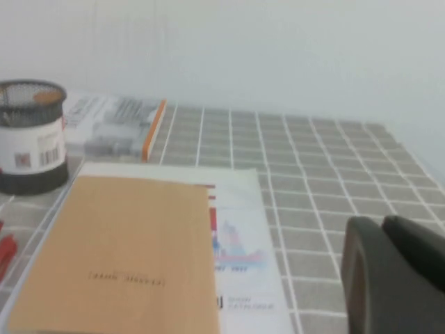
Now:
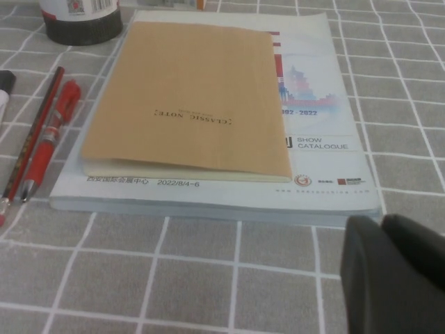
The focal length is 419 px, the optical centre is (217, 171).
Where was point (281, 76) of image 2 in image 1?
[215, 229]
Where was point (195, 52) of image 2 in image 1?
[134, 207]
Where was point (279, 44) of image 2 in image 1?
[214, 197]
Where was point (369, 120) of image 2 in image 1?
[295, 274]
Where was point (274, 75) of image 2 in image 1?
[208, 230]
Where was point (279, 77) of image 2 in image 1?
[213, 231]
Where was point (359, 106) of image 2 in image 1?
[286, 259]
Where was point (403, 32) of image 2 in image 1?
[324, 185]
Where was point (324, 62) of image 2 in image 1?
[254, 216]
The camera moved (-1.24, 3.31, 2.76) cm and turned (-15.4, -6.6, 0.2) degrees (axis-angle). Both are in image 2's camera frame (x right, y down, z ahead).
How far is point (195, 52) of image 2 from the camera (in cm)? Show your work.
Same point in image 1: (134, 207)
Lens distortion: small
With the camera's turn undone = (134, 207) rotated by (15.4, 6.6, -0.2) degrees = (183, 94)
Disparity in y = 94 − 52 = 42 px
Pixels from centre = 94 − 171 = -77 px
Depth = (focal length × move down − pixels from centre × move ahead) / disparity = (419 × 3.31 − (-77) × 2.76) / 42 = (1386.89 − (-212.52)) / 42 = 1599.41 / 42 = 38.1 cm
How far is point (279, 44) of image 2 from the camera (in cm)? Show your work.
Same point in image 1: (214, 197)
Lens distortion: small
With the camera's turn undone = (214, 197) rotated by (15.4, 6.6, -0.2) degrees = (263, 83)
Disparity in y = 83 − 44 = 39 px
Pixels from centre = 83 − 171 = -88 px
Depth = (focal length × move down − pixels from centre × move ahead) / disparity = (419 × 3.31 − (-88) × 2.76) / 39 = (1386.89 − (-242.88)) / 39 = 1629.77 / 39 = 41.8 cm
